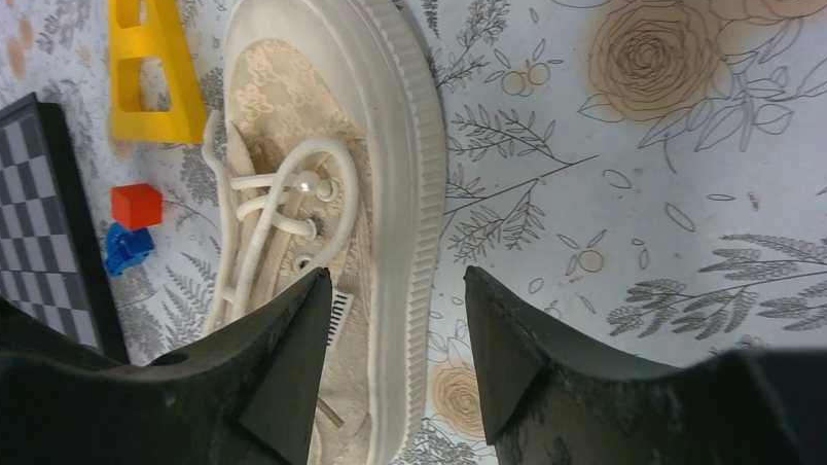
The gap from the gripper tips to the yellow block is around 0.25 metres.
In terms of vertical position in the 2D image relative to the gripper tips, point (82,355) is further down.
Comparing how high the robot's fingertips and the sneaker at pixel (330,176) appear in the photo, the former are lower.
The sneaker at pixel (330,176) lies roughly 0.05 metres from the fingertips.
